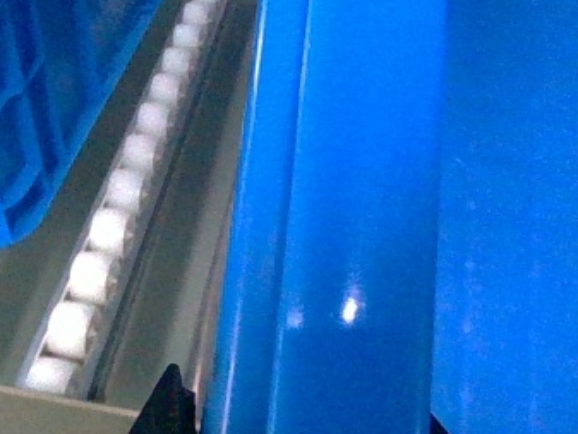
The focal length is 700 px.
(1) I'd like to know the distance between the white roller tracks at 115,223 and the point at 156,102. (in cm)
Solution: 12.9cm.
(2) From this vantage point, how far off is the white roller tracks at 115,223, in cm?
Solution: 41.6cm.
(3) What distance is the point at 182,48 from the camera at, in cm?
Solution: 55.2cm.
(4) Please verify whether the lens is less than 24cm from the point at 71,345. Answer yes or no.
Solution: No.
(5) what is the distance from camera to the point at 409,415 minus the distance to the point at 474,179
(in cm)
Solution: -18.3cm.
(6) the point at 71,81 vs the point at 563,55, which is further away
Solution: The point at 71,81.
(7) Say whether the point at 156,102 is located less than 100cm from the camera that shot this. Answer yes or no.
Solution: Yes.
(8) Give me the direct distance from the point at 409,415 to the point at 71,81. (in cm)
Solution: 39.1cm.
